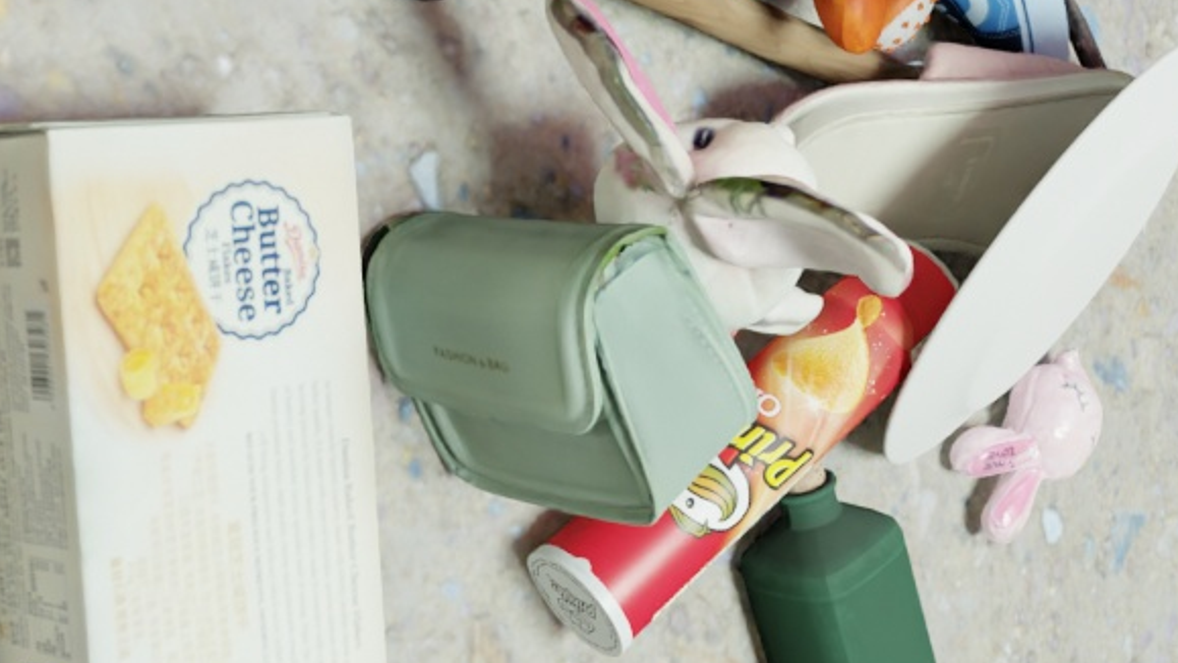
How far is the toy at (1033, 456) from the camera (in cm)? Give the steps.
Opposite edges: (977, 526), (1103, 411)
Real size across the line of sight ≈ 8.7 cm
Size in pixels = √((1103 - 977)² + (526 - 411)²) = 171 px
Focal length ≈ 1870 px
Depth = focal length × real size / size in pixels = 1870 × 8.7 / 171 = 95.1 cm
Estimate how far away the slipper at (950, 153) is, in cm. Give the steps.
Opposite edges: (773, 116), (1114, 98)
Real size across the line of sight ≈ 15.8 cm
Size in pixels = √((1114 - 773)² + (116 - 98)²) = 341 px
Depth = focal length × real size / size in pixels = 1870 × 15.8 / 341 = 86.6 cm
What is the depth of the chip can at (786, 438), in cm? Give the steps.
Opposite edges: (556, 619), (946, 272)
Real size across the line of sight ≈ 21.5 cm
Size in pixels = √((946 - 556)² + (619 - 272)²) = 522 px
Depth = focal length × real size / size in pixels = 1870 × 21.5 / 522 = 77.0 cm
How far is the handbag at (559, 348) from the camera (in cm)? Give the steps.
Opposite edges: (379, 366), (746, 366)
Real size across the line of sight ≈ 13.0 cm
Size in pixels = 746 - 379 = 367 px
Depth = focal length × real size / size in pixels = 1870 × 13.0 / 367 = 66.2 cm
